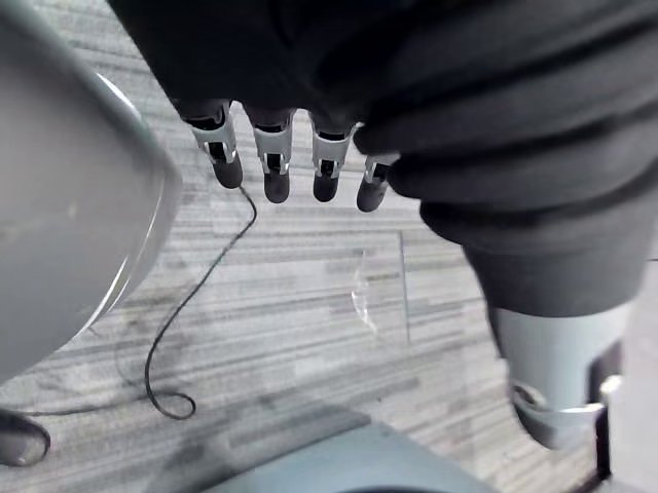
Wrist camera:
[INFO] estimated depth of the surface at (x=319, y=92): 0.071 m
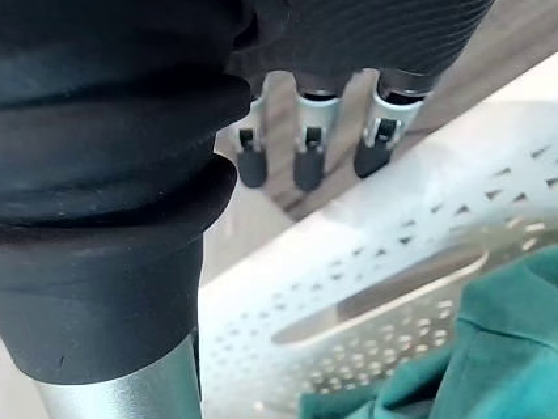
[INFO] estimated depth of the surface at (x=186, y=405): 0.083 m
